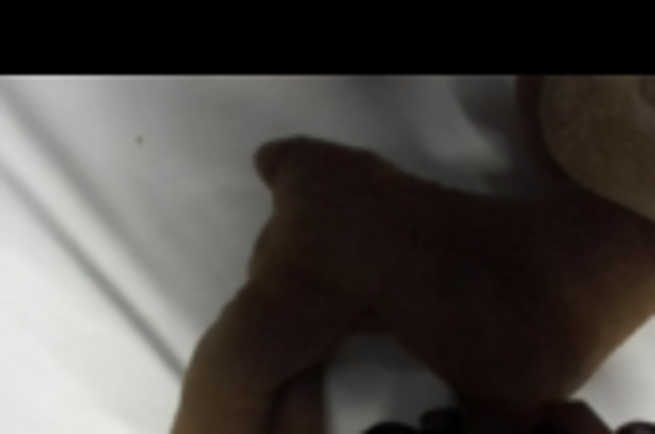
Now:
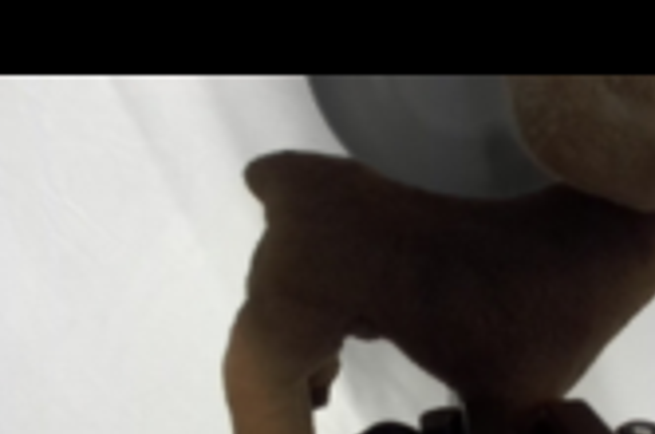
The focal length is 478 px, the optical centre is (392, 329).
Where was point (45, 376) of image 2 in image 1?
out of view
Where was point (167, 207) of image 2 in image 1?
out of view
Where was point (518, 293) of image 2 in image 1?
moved
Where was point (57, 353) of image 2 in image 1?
out of view
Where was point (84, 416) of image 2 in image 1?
out of view
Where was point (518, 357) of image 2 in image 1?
moved
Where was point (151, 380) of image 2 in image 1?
out of view
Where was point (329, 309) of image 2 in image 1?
moved
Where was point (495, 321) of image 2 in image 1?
moved
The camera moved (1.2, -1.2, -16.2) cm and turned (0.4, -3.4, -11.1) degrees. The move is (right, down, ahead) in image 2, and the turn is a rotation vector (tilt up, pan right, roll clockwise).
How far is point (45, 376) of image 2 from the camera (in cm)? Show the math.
Same point in image 1: out of view, so can't triangulate
Depth by eye ≈ 36.6 cm
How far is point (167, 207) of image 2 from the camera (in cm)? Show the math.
Same point in image 1: out of view, so can't triangulate
Depth by eye ≈ 32.8 cm
